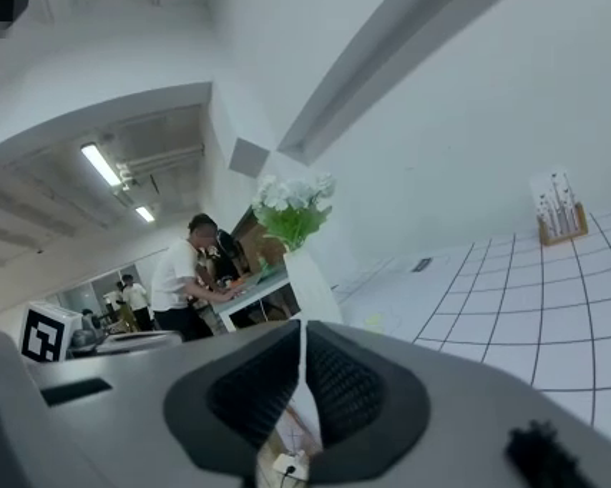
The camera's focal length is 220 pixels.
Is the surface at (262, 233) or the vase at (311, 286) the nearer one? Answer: vase at (311, 286)
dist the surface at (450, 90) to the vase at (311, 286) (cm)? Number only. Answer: 68.5
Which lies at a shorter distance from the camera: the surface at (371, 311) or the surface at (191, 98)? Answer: surface at (371, 311)
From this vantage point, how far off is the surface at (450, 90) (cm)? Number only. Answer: 47.5
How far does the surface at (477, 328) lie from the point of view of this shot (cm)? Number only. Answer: 27.1
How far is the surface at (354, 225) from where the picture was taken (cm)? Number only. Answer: 111.8
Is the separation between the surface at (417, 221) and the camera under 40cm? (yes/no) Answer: no
